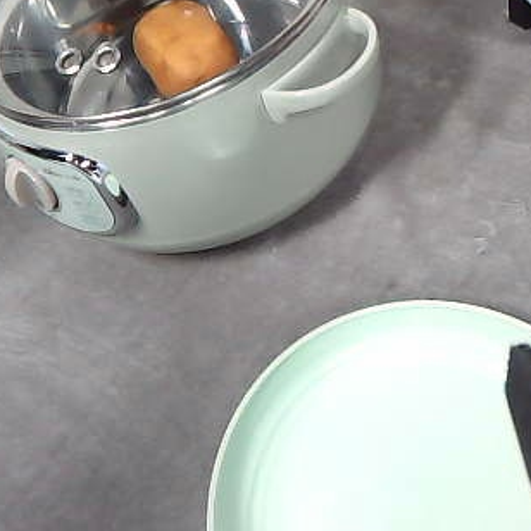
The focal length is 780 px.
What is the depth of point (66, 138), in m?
0.412
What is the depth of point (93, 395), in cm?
45.6
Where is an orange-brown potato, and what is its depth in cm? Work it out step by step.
Pixel: (181, 45)
Edges: (145, 67), (215, 23)
Span in the image = √((215 − 145)² + (67 − 23)²) = 83 px
Physical span ≈ 5.3 cm
Distance = focal length × physical span / span in the image = 780 × 5.3 / 83 = 49.8 cm
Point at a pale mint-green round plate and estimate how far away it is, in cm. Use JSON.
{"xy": [369, 481], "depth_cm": 37.7}
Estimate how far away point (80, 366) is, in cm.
47.2
